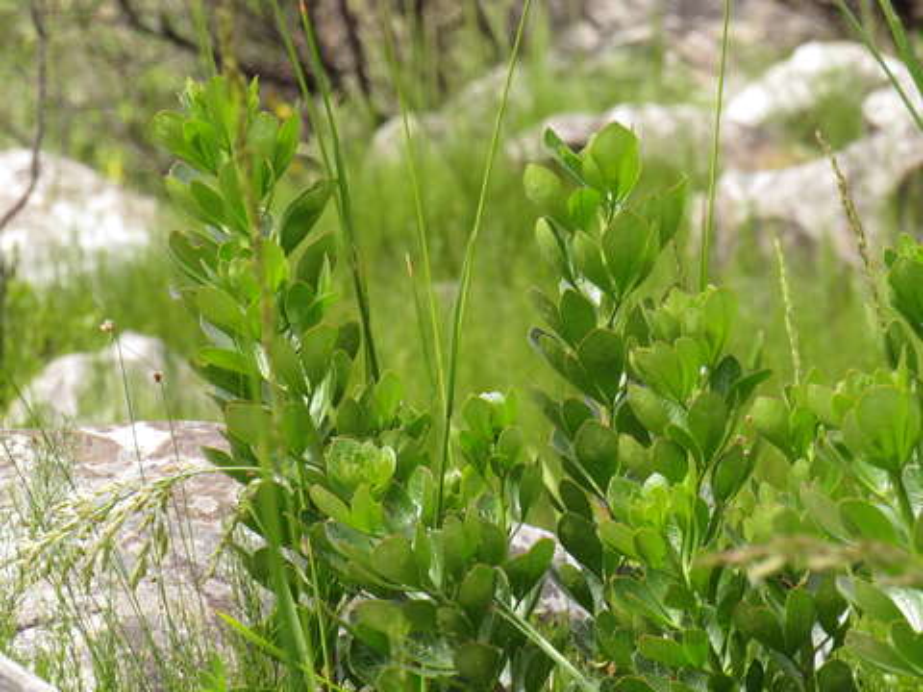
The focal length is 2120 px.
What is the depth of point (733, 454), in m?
1.590
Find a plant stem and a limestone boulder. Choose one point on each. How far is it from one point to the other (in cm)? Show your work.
Plant stem: pixel (902, 498), depth: about 151.0 cm
Limestone boulder: pixel (108, 385), depth: about 302.9 cm
Gap in the image plane: about 82.1 cm
Depth gap = 302.9 - 151.0 = 151.9 cm
Straight-line distance = sqrt(gap in the image plane^2 + depth gap^2) = sqrt(82.1^2 + 151.9^2) = 172.7 cm
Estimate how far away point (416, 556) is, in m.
1.554
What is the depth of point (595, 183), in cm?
164.3
